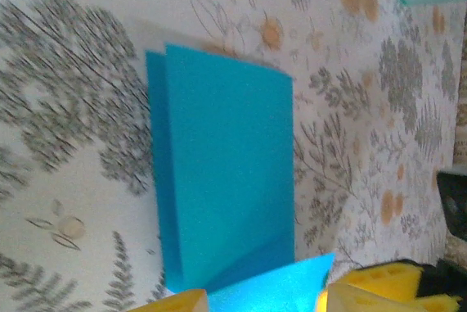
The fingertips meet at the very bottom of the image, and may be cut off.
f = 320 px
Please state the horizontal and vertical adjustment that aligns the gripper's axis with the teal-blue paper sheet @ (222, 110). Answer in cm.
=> 2 left / 4 up
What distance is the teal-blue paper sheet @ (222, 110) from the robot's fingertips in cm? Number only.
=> 9
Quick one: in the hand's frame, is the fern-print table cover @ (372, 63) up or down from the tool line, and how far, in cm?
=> 4 up
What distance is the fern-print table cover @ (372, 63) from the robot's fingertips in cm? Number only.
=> 27
